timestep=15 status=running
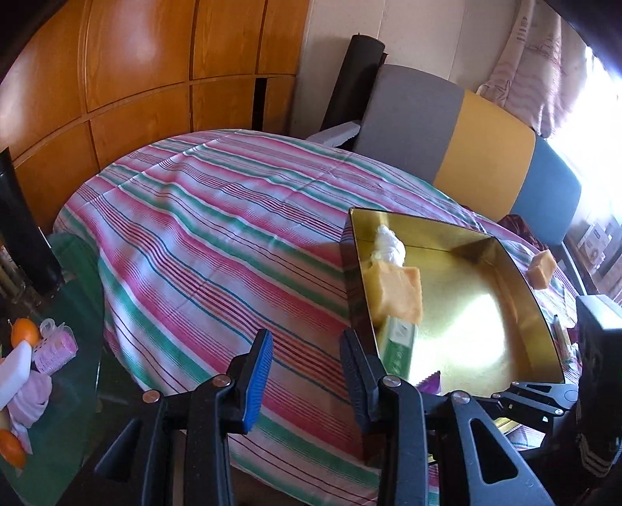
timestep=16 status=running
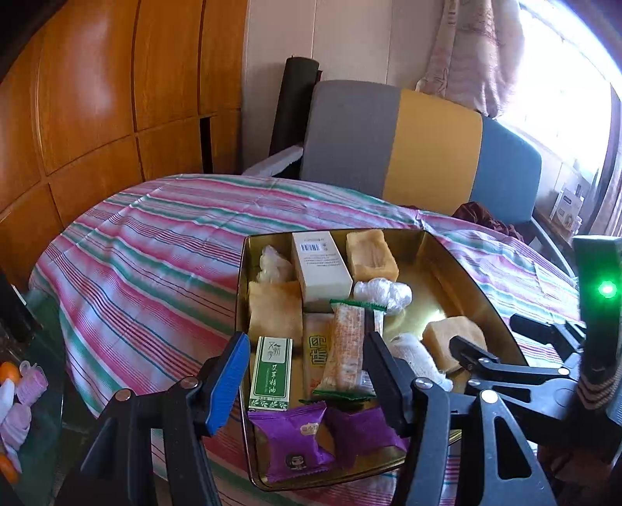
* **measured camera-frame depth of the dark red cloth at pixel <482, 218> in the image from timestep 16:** 600 mm
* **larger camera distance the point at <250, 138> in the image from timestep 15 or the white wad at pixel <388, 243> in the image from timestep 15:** the point at <250, 138> in the image from timestep 15
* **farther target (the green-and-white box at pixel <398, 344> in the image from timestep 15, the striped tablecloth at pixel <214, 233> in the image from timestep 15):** the striped tablecloth
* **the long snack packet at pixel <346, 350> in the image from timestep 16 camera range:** 188 mm
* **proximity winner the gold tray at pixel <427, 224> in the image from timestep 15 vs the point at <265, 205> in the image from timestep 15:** the gold tray at pixel <427, 224> in the image from timestep 15
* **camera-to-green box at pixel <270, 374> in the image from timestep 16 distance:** 181 mm
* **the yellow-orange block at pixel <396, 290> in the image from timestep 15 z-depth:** 226 mm
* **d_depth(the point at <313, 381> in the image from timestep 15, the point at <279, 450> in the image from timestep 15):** 43 mm
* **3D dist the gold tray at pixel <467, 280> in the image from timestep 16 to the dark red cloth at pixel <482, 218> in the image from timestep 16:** 528 mm
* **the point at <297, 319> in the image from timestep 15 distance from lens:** 230 mm
